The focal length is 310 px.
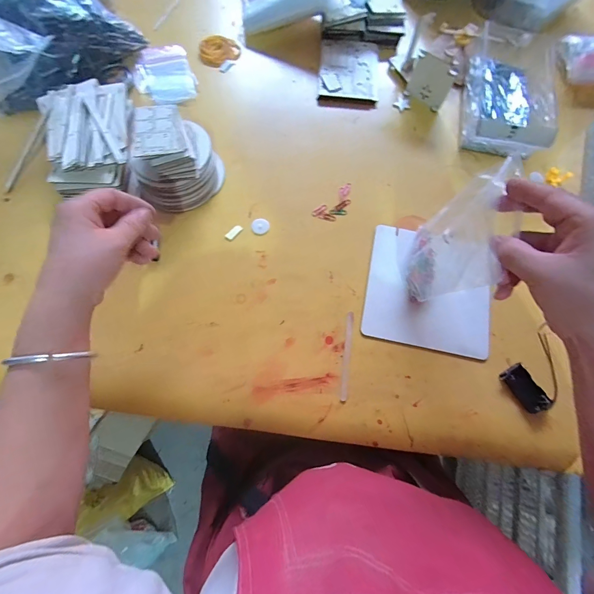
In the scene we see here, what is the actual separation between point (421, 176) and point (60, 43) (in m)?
0.652

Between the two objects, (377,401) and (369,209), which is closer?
(377,401)

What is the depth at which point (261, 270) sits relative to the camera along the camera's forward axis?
1.518ft

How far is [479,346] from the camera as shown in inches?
16.95

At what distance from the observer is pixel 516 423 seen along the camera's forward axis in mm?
402

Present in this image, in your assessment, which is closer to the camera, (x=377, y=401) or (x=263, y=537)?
(x=263, y=537)

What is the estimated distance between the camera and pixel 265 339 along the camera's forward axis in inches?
16.96

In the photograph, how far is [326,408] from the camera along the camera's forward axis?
0.403 m

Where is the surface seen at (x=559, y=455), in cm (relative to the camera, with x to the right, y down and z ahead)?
(33.4, 20.2, 39.0)

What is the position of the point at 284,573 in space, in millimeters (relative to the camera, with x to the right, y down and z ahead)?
(-9, 185, 205)

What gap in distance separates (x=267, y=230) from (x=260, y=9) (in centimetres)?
47.1

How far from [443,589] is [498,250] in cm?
26.5

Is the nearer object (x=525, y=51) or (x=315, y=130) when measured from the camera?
(x=315, y=130)

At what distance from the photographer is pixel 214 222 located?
19.27 inches

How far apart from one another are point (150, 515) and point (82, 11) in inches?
50.70

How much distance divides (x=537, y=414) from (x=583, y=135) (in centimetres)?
53.1

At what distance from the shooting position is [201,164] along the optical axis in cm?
47.2

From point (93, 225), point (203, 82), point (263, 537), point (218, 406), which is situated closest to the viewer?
point (263, 537)

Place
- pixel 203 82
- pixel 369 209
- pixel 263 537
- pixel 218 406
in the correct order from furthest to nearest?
pixel 203 82 → pixel 369 209 → pixel 218 406 → pixel 263 537

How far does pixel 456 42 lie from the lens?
0.576 m

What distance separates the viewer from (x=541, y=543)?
496 mm

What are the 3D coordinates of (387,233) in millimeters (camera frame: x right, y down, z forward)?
(143, -100, 483)

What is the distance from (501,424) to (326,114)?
1.825 ft
